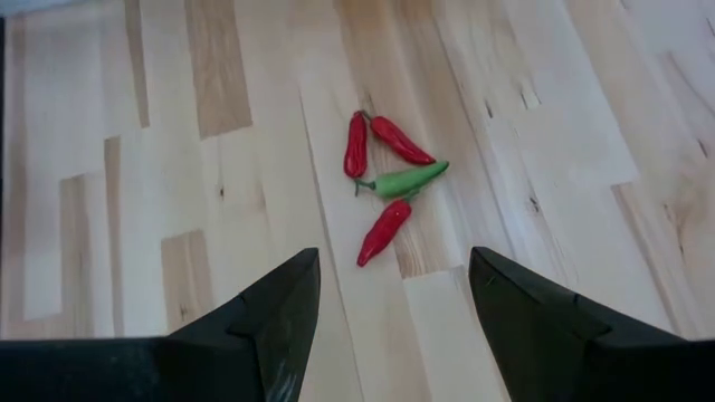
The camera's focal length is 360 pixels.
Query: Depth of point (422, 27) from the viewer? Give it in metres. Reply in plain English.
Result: Relative to the camera, point (422, 27) sits at a depth of 0.294 m.
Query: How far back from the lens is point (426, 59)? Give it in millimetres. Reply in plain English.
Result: Measured from the camera, point (426, 59) is 287 mm away.
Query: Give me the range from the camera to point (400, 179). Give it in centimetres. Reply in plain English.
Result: The range from the camera to point (400, 179) is 25.8 cm.
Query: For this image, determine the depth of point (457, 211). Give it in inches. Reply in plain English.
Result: The distance from the camera to point (457, 211) is 10.2 in.
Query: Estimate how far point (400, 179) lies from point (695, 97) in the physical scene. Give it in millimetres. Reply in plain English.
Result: The 3D distance between point (695, 97) and point (400, 179) comes to 216 mm.
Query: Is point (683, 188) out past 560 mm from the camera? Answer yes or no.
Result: no
